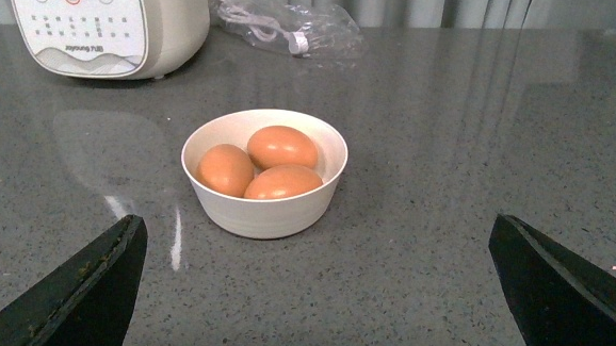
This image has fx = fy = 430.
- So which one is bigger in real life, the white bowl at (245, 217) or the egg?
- The white bowl
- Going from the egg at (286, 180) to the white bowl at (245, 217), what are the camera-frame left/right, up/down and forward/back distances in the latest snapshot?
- Left 2.6cm / down 2.3cm / back 0.7cm
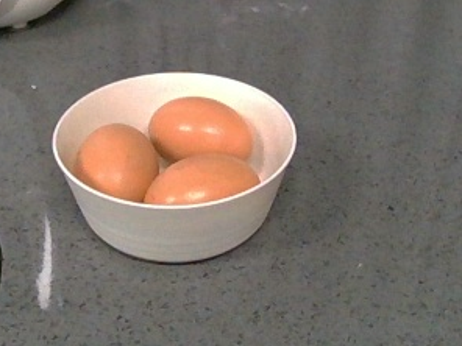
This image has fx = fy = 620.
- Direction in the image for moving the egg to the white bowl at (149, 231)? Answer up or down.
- Down
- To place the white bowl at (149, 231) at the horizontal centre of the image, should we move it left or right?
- Right
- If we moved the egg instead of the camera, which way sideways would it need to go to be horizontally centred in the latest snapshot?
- Right
